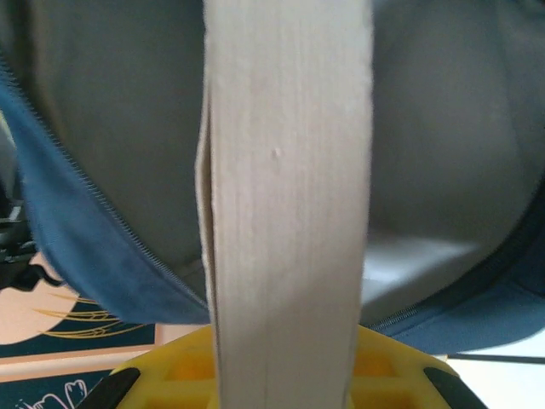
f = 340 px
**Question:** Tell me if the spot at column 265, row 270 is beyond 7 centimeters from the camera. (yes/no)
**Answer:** no

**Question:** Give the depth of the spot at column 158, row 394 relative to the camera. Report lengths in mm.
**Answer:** It's about 57 millimeters away.

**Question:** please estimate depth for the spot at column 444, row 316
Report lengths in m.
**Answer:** Looks like 0.147 meters.

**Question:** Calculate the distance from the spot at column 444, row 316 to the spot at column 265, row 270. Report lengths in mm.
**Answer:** About 129 millimeters apart.

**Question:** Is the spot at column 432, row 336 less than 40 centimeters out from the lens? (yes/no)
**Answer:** yes

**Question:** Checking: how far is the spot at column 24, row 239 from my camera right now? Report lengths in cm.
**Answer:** Maybe 26.4 centimeters.

